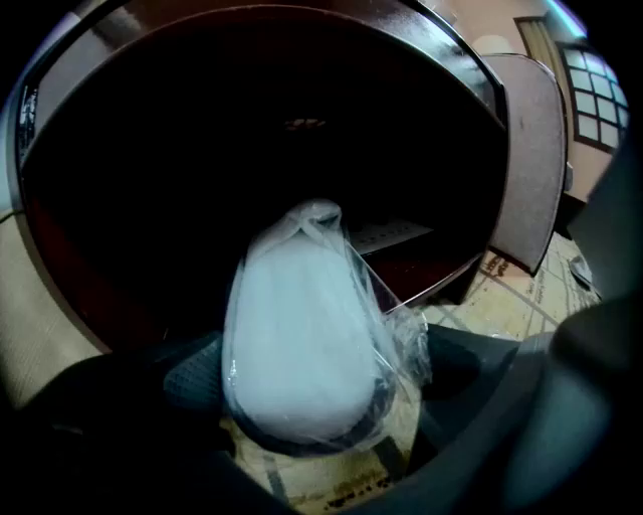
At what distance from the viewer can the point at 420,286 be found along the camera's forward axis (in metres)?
0.14

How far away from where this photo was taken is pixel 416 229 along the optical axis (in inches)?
10.51

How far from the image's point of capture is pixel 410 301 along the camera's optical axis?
13.2cm

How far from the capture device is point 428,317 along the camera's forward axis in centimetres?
22.6

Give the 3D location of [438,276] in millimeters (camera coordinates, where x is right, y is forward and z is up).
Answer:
(143, 151, -26)

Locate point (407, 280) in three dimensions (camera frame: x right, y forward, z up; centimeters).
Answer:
(9.8, 15.1, -2.8)

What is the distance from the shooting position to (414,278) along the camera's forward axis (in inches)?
6.01

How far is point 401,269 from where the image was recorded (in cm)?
16.9

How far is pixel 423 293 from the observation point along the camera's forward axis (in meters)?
0.13

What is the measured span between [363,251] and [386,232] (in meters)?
0.09

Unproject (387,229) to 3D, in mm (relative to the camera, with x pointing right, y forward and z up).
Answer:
(133, 272, 47)

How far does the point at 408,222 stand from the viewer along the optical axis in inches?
11.74

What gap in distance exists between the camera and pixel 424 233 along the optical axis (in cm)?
25.0
